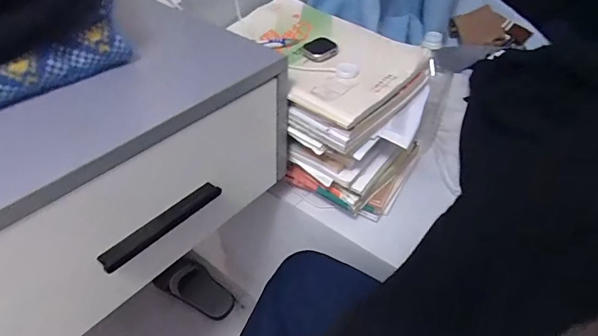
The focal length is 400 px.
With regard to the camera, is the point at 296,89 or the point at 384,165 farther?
the point at 384,165

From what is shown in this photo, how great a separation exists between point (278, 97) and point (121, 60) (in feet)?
0.60

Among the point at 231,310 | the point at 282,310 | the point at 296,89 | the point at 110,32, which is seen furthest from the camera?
the point at 231,310

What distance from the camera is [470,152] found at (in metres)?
0.61

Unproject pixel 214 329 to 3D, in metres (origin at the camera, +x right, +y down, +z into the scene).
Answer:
(-0.221, 0.425, 1.045)

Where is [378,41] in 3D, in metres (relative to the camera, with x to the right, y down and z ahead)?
(0.119, -0.190, 0.593)

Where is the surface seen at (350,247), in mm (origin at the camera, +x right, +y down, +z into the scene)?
(78, 122, 608)

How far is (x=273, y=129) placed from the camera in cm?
53.0

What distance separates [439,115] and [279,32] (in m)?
0.33

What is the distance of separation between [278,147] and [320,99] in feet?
0.31

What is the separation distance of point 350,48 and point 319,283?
0.33 metres

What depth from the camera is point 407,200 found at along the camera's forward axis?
652 mm

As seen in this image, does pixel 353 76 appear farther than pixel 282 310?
Yes

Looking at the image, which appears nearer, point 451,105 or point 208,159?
point 208,159

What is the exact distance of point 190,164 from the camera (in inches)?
21.26

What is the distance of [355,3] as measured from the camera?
823mm

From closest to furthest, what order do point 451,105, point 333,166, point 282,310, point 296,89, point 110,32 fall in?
point 110,32
point 282,310
point 296,89
point 333,166
point 451,105

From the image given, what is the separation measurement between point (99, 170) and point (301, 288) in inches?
10.67

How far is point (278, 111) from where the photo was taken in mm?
516

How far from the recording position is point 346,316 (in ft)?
1.51

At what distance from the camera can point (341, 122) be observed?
0.48 meters

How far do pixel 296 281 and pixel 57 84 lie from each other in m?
0.34

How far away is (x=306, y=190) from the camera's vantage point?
659mm
